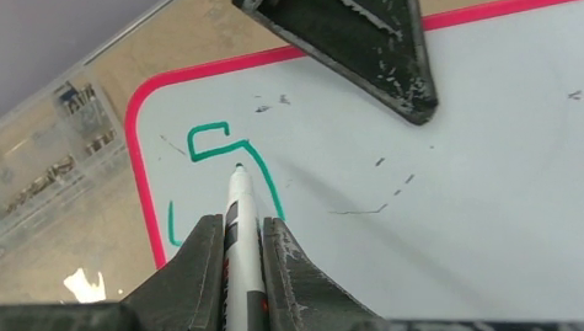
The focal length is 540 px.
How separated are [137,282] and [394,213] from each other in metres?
0.288

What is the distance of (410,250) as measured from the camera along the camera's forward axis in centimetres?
22.1

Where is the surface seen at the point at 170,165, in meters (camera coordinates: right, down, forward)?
(-0.054, 0.000, 0.235)

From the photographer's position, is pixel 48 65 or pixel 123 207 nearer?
pixel 123 207

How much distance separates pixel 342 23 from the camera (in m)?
0.199

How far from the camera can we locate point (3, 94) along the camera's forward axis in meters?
0.634

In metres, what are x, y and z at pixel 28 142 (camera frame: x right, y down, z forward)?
(-0.278, -0.024, 0.542)

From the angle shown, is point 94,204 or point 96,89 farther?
point 96,89

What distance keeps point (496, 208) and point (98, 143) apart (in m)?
0.403

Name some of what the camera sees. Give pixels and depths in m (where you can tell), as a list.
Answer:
- marker (240, 230): 0.131 m
- whiteboard (520, 243): 0.208 m
- clear box (31, 163)

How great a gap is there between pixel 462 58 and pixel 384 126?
39 mm

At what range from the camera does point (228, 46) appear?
0.550m

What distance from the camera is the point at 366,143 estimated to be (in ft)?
0.718

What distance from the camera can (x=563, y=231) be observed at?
0.204 meters

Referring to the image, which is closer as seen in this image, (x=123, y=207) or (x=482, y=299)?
(x=482, y=299)

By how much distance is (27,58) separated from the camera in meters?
0.622

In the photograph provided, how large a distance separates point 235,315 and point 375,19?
0.131 m

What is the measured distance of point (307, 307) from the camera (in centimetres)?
8.4
